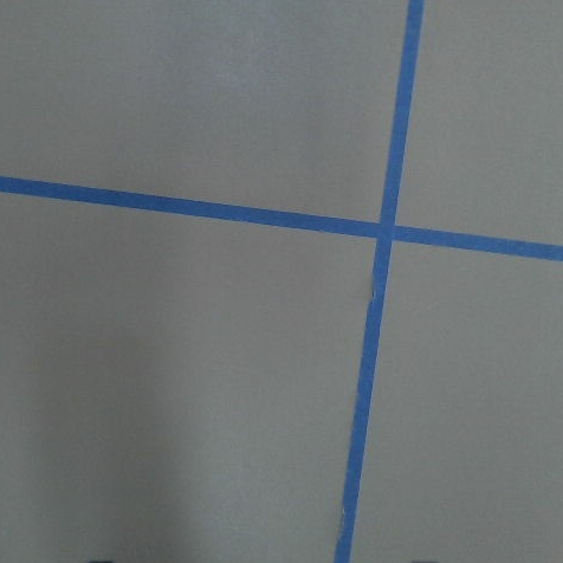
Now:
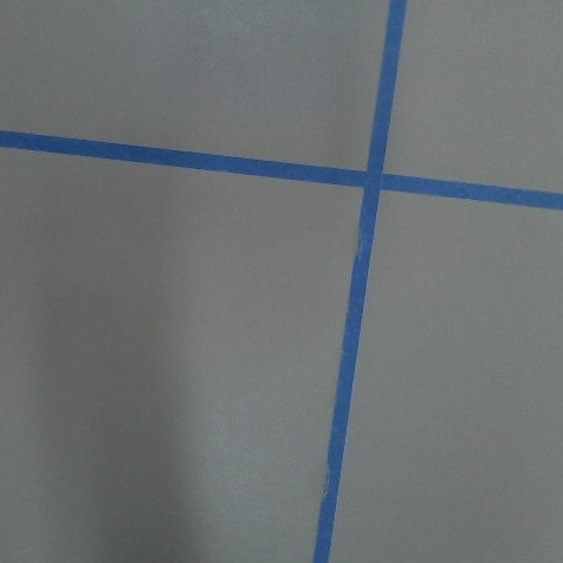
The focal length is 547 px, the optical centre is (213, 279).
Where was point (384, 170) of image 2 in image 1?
[396, 223]
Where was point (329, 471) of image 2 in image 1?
[344, 513]
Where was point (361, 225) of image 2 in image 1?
[374, 273]
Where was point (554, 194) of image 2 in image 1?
[555, 246]
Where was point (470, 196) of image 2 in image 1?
[476, 248]
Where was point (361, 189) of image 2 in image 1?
[374, 240]
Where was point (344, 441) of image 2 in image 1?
[359, 483]
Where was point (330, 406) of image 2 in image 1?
[345, 448]
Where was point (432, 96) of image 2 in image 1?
[440, 154]
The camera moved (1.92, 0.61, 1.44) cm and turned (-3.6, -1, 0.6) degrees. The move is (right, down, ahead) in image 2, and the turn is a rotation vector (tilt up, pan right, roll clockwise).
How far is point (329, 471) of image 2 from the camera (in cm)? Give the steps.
Match in image 1: (344, 513)
Lens distortion: small
Without the rotation = (344, 513) rotated by (3.6, 1, -0.6) degrees = (353, 473)
Disparity in x = 353 - 329 = 24 px
Pixels from centre = 353 - 213 = 140 px
Depth = (focal length * move right - pixels from centre * move ahead) / disparity = (547 * 1.92 - 140 * 1.44) / 24 = (1050.24 - 201.6) / 24 = 848.64 / 24 = 35.4 cm
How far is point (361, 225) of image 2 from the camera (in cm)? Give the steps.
Match in image 1: (374, 273)
Lens distortion: small
Without the rotation = (374, 273) rotated by (3.6, 1, -0.6) degrees = (385, 237)
Disparity in x = 385 - 361 = 24 px
Pixels from centre = 385 - 213 = 172 px
Depth = (focal length * move right - pixels from centre * move ahead) / disparity = (547 * 1.92 - 172 * 1.44) / 24 = (1050.24 - 247.68) / 24 = 802.56 / 24 = 33.4 cm
